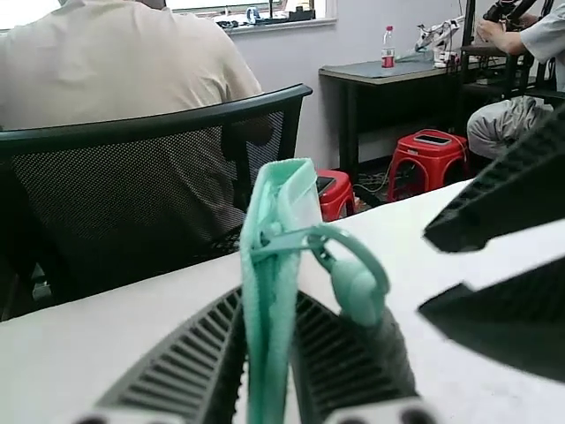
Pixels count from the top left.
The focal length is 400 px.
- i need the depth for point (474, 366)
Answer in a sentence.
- Its depth is about 27.1 cm.
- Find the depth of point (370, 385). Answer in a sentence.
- I'd estimate 8.4 cm.
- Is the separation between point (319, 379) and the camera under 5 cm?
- no
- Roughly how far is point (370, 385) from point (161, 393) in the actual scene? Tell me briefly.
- 4.4 cm or so.
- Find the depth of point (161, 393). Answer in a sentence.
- It's 8.6 cm away.
